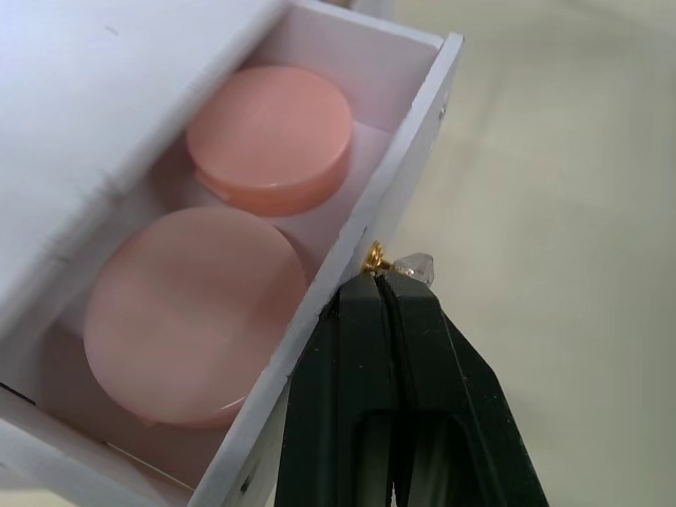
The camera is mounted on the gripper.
**Is pixel (228, 183) located more distant from the camera compared to pixel (24, 431)?**
yes

**How far from pixel (330, 195) is pixel (165, 322)? Report lengths in inches.**
2.4

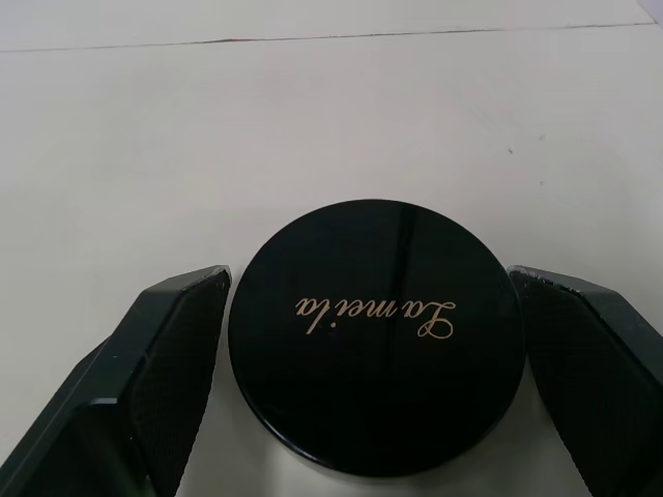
**How far from pixel (336, 284) is pixel (557, 396)? Report lengths in inches.**
1.8

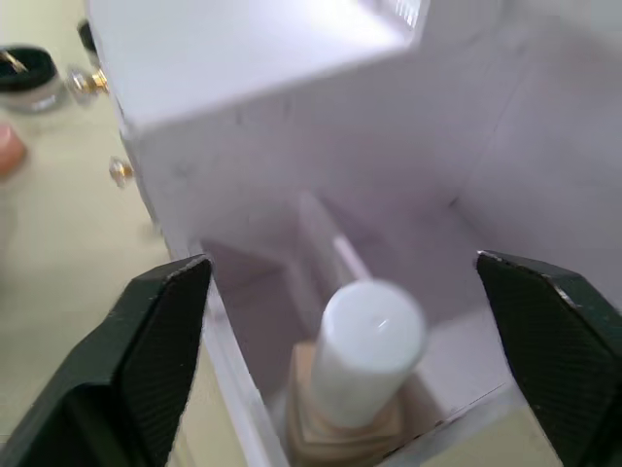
**How far from pixel (299, 40) is pixel (468, 72)? Report lengths in inches.**
3.1

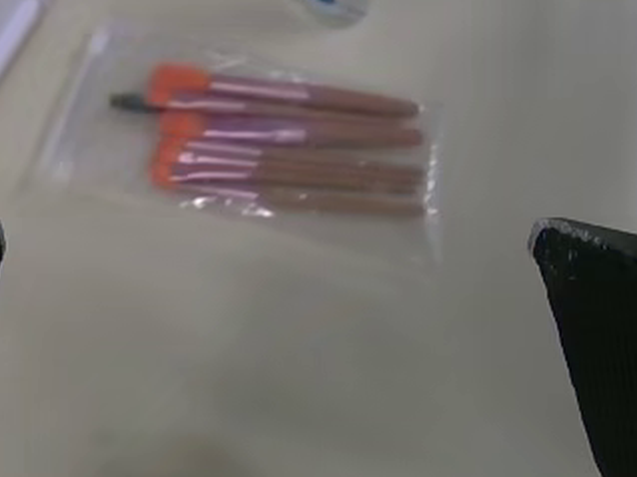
**How far from pixel (632, 84) is pixel (136, 464)? Report lengths in inches.**
10.9

